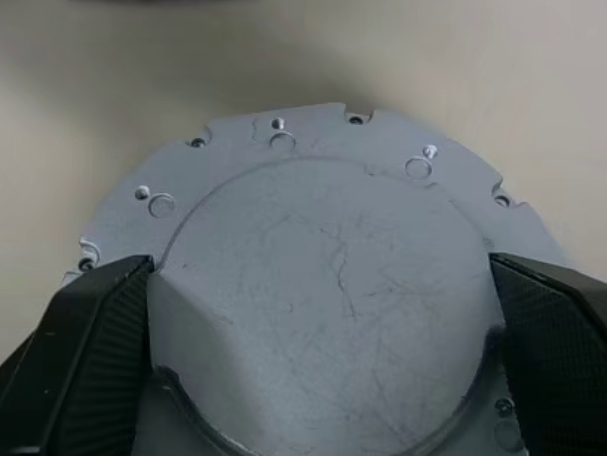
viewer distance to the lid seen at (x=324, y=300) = 93 mm
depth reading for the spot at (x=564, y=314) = 77 mm
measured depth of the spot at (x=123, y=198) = 105 mm
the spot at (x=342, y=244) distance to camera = 98 mm
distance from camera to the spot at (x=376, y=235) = 99 mm
